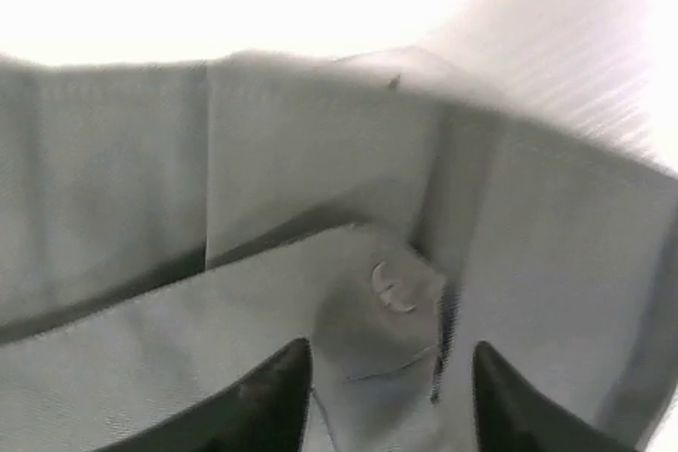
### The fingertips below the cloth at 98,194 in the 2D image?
yes

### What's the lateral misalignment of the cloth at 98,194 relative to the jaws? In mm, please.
left: 97 mm

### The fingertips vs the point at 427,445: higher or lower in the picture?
higher

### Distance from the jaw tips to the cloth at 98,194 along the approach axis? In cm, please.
6 cm

